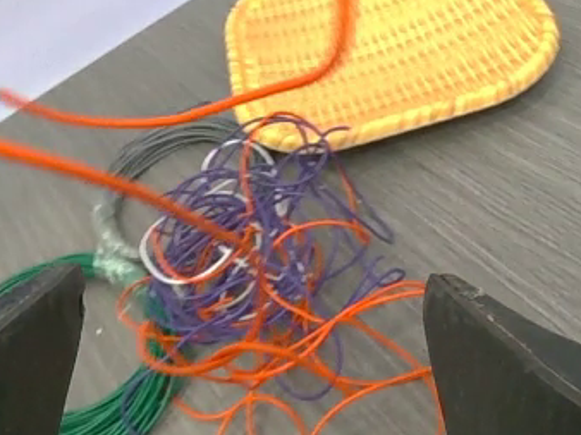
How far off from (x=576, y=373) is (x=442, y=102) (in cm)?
30.1

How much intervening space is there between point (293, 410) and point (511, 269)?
0.408 feet

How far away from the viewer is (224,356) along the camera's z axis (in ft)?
1.070

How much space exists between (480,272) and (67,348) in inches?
9.33

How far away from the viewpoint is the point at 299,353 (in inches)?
12.89

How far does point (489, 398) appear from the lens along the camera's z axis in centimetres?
11.0

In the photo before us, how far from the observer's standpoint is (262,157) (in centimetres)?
41.1

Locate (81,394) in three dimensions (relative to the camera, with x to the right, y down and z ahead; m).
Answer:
(-0.108, 0.092, 0.344)

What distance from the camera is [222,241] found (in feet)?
1.081

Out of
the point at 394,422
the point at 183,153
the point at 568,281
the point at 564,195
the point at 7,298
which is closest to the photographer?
the point at 7,298

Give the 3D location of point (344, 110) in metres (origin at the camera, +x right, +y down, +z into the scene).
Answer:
(0.032, -0.064, 0.408)

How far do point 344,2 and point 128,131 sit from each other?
0.585 ft

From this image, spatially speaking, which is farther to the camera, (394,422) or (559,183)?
(559,183)

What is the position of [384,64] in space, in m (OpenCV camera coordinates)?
(0.060, -0.099, 0.437)

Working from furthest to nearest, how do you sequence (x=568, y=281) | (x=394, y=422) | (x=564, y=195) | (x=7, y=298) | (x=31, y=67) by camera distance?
(x=31, y=67) > (x=564, y=195) > (x=568, y=281) > (x=394, y=422) > (x=7, y=298)

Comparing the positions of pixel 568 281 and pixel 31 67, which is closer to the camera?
pixel 568 281

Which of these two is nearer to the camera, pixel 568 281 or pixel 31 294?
pixel 31 294

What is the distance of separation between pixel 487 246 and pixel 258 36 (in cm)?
23.1

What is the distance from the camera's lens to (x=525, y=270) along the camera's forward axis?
1.071ft

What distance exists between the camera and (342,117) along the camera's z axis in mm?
403

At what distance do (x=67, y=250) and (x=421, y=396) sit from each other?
234 mm

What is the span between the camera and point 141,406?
0.324 meters

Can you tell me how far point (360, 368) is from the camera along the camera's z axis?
0.316 m
